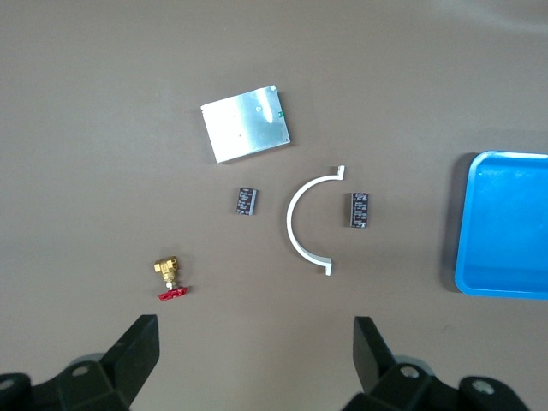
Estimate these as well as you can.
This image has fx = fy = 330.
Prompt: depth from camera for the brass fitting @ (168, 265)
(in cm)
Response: 60.6 cm

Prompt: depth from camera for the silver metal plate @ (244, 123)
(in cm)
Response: 56.0 cm

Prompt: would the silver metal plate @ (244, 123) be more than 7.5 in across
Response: No

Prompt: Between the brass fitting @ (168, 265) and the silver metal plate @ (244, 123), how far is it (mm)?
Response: 290 mm

